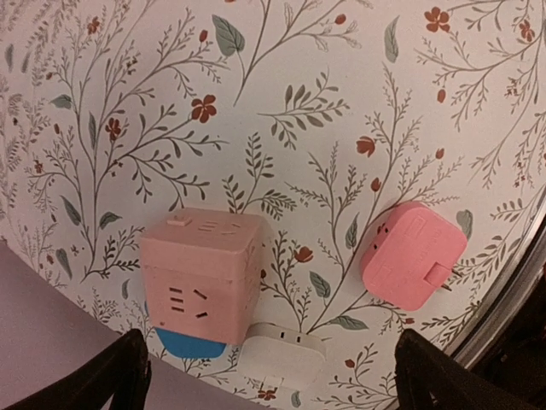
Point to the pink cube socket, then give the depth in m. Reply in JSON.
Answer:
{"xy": [200, 265], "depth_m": 0.137}

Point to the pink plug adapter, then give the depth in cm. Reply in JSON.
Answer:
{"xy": [415, 256], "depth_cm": 16.3}

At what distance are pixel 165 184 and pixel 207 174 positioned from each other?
0.111ft

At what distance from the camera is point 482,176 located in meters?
0.158

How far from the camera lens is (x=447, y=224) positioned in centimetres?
15.6

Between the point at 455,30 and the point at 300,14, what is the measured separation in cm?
10.1

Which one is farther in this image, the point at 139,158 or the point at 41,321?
the point at 41,321

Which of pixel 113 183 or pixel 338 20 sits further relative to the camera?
pixel 113 183

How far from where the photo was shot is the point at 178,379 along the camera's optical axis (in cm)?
24.8

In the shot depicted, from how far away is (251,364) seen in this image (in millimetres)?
204

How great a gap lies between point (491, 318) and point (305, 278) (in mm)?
182

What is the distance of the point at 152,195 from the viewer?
19.9 centimetres

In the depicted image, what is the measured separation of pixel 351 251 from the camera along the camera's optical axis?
0.186m

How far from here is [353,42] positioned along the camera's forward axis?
0.153m

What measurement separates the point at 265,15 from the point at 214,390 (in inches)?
12.57

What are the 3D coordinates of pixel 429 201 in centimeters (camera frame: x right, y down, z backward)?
(10.3, 0.0, -16.9)

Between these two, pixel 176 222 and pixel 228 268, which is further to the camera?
pixel 176 222

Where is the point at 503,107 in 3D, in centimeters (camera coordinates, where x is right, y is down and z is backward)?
(15.6, -6.2, -14.4)

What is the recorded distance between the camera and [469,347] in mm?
204
